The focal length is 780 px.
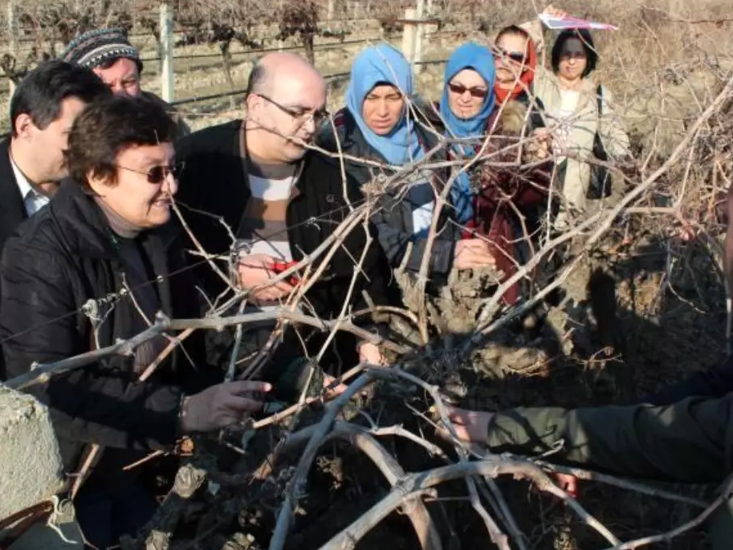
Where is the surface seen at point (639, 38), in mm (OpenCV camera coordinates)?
(2319, -2012, 6662)

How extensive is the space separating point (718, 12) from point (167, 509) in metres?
9.50

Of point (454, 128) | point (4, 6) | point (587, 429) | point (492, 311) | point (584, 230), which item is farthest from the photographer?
point (4, 6)

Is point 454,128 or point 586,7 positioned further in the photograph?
point 586,7

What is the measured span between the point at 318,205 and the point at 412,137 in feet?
2.18

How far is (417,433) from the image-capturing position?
236 centimetres

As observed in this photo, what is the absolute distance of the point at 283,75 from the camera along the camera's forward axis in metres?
2.77

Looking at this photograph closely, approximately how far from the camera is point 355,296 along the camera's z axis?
2978mm

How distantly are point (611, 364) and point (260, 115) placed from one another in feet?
5.23

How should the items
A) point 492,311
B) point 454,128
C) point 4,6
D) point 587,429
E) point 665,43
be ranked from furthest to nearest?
point 4,6 → point 665,43 → point 454,128 → point 492,311 → point 587,429

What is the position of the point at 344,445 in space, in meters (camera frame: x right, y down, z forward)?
(-0.06, 0.50, 2.27)

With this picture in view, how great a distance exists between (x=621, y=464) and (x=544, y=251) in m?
0.70

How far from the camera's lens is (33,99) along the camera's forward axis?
239 cm

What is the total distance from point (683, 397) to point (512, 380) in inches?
22.2

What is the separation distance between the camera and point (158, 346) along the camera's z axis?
213cm

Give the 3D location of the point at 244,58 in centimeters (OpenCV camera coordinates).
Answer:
(-271, -482, 1732)

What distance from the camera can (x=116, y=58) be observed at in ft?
10.3

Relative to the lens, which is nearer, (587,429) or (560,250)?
(587,429)

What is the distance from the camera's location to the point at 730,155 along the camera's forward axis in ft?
9.43

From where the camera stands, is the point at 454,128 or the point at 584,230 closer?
the point at 584,230

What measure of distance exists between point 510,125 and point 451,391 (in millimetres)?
1423

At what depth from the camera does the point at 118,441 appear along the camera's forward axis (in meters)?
1.86

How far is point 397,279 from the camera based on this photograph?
8.64 feet
